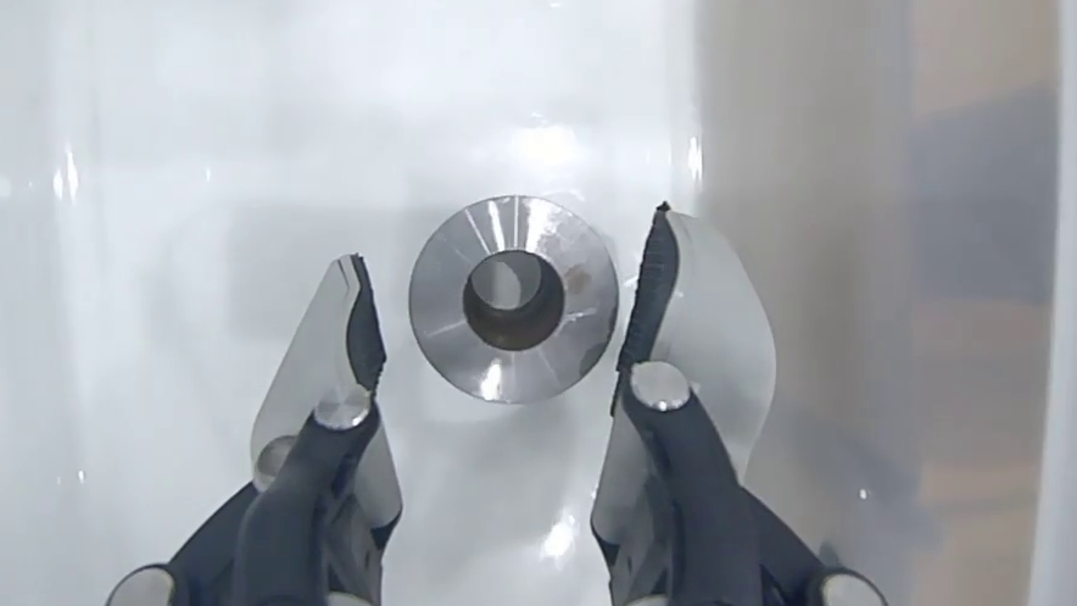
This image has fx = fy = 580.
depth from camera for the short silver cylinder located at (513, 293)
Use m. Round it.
0.11 m
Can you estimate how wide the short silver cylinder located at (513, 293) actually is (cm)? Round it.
4 cm
